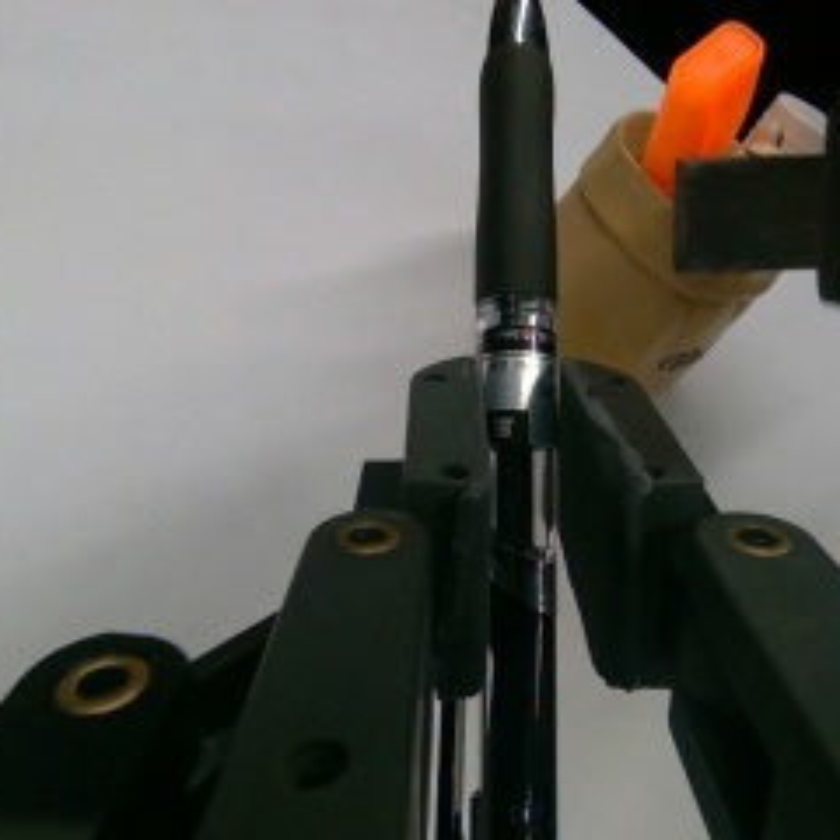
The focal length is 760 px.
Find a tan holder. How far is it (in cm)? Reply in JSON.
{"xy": [649, 313], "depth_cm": 22.5}
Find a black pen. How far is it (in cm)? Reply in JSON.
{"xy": [512, 211], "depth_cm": 9.3}
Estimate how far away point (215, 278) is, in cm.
22.8
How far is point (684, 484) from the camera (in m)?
0.073
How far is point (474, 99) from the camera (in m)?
0.364
